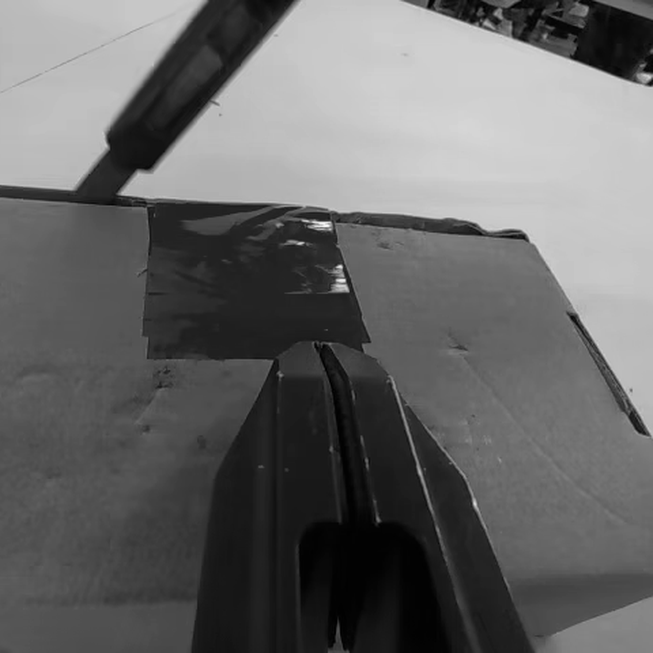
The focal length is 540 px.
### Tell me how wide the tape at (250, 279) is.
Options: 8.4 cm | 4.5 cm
4.5 cm

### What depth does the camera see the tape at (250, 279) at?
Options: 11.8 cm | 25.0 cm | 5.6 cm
11.8 cm

